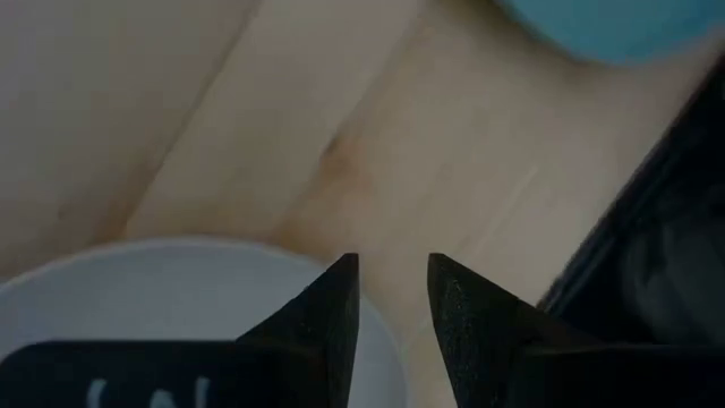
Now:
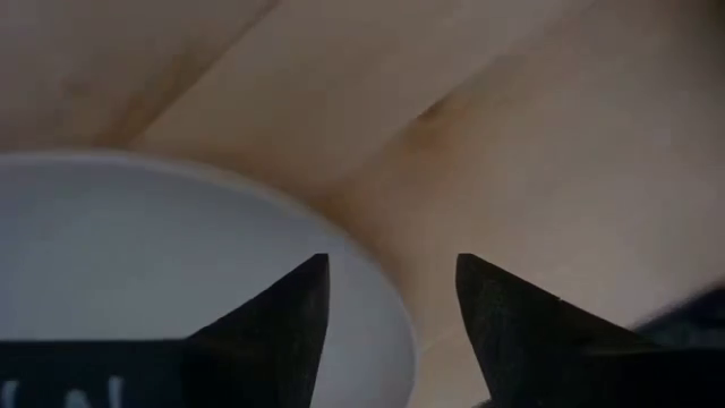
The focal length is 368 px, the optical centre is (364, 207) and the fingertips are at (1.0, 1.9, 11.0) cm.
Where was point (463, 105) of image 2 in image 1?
[353, 136]
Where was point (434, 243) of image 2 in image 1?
[378, 247]
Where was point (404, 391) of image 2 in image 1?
[401, 392]
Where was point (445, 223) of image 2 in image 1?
[379, 228]
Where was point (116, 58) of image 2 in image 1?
[92, 178]
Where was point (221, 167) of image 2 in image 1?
[194, 233]
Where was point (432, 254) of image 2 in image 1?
[382, 259]
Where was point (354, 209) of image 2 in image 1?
[303, 238]
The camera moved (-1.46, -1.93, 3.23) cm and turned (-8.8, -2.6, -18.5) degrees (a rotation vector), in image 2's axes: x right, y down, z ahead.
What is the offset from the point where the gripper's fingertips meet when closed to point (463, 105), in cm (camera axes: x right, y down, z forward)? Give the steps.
In image 1: (353, 136)
Lens distortion: small
With the camera's turn undone = (353, 136) rotated by (8.8, 2.6, 18.5) degrees = (403, 79)
Shift in x = 403 - 463 = -60 px
Pixels from centre = 403 - 364 = 39 px
Depth = (focal length × move right - pixels from centre × move ahead) / shift = (368 × (-1.46) - 39 × 3.23) / (-60) = (-537.28 - 125.97) / (-60) = -663.25 / (-60) = 11.1 cm
Right of the camera = (x - centre x) × depth / focal length = (463 - 364) × 11.1 / 368 = 3.0 cm
Down from the camera = (y - centre y) × depth / focal length = (105 - 207) × 11.1 / 368 = -3.1 cm
From the fingertips = (right, down, depth) - fingertips = (3.0, -3.1, 11.1) - (1.0, 1.9, 11.0) = (2.0, -5.0, 0.1) cm
Between the fingers? no
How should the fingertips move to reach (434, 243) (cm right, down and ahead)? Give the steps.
In image 1: (378, 247)
Lens distortion: small
With the camera's turn undone = (378, 247) rotated by (8.8, 2.6, 18.5) degrees = (390, 196)
Shift in y = 196 - 243 = -47 px
Pixels from centre = 196 - 207 = -11 px
Depth = (focal length × move down - pixels from centre × move ahead) / shift = (368 × (-1.93) - (-11) × 3.23) / (-47) = (-710.24 - (-35.53)) / (-47) = -674.71 / (-47) = 14.4 cm
Right of the camera = (x - centre x) × depth / focal length = (434 - 364) × 14.4 / 368 = 2.7 cm
Down from the camera = (y - centre y) × depth / focal length = (243 - 207) × 14.4 / 368 = 1.4 cm
From the fingertips = (right, down, depth) - fingertips = (2.7, 1.4, 14.4) - (1.0, 1.9, 11.0) = (1.7, -0.5, 3.4) cm
Between the fingers? no
